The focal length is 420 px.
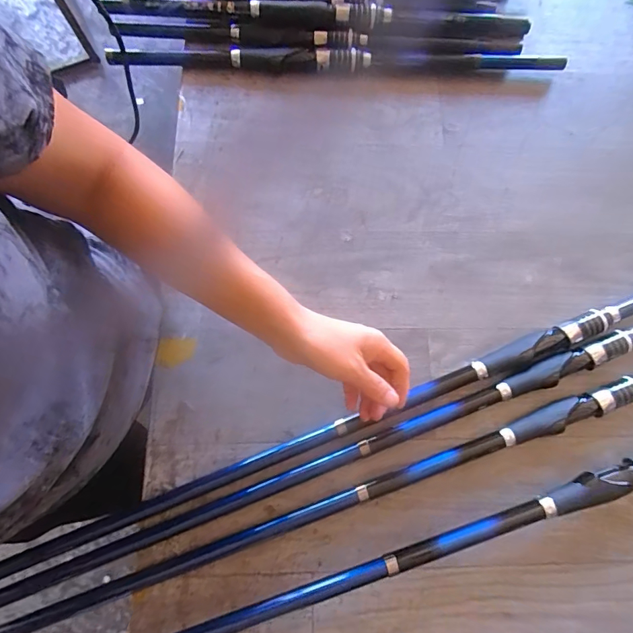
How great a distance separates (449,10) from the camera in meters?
0.557

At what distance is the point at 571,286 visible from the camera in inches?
20.00

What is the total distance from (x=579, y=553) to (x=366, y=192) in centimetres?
47.6

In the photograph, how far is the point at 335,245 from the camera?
1.694 feet

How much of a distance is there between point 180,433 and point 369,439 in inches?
8.03

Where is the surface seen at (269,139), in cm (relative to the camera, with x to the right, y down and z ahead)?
(-6.1, -23.3, 54.2)

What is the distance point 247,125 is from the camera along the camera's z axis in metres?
0.548

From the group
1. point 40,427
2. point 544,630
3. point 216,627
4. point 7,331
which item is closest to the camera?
point 7,331

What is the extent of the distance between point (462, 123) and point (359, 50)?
17.3 cm

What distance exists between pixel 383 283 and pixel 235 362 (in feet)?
0.649

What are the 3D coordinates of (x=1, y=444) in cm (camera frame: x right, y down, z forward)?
(-19.2, 7.7, 26.4)

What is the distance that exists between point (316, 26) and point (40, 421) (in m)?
0.565

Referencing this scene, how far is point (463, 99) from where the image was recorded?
0.572 metres

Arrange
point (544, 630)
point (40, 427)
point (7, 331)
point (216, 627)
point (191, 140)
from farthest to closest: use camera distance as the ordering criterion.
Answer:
1. point (191, 140)
2. point (544, 630)
3. point (216, 627)
4. point (40, 427)
5. point (7, 331)

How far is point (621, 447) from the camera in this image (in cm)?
46.5

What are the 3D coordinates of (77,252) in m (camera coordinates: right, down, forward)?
(-0.201, -0.055, 0.356)

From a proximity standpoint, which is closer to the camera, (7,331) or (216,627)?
(7,331)

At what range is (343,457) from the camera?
0.448 metres

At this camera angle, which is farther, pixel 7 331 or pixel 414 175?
pixel 414 175

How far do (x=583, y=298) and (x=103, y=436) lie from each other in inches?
21.52

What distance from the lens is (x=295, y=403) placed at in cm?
47.5

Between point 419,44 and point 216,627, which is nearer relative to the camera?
point 216,627

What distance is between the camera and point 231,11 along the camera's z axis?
544mm
